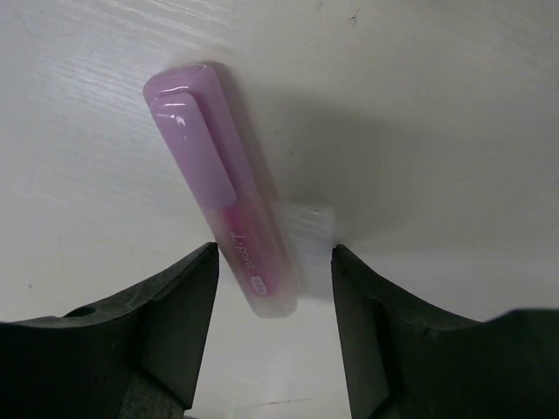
Input: is the spot at pixel <132, 157> closer than 20 centimetres to the camera
[A] No
[B] Yes
Output: [B] Yes
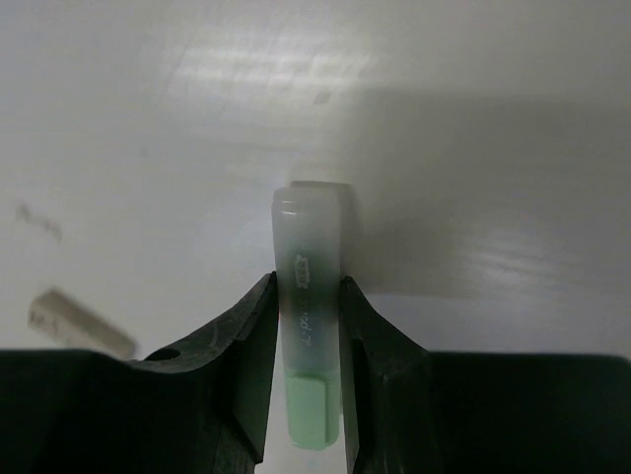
Input: is the spot at pixel <96, 173> closer than 20 centimetres to the camera
[A] Yes
[B] No
Output: [A] Yes
